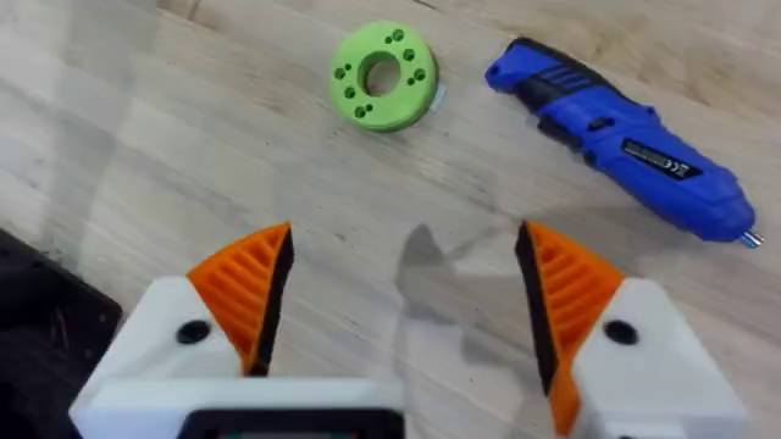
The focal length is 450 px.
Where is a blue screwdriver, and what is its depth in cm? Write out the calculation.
Pixel: (622, 138)
Opposite edges: (609, 176), (656, 112)
Apparent size = √((656 - 609)² + (176 - 112)²) = 79 px
Actual size ≈ 5.3 cm
Distance from the camera = focal length × actual size / apparent size = 450 × 5.3 / 79 = 30.2 cm
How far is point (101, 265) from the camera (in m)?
0.46
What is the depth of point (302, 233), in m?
0.40
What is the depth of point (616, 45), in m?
0.34
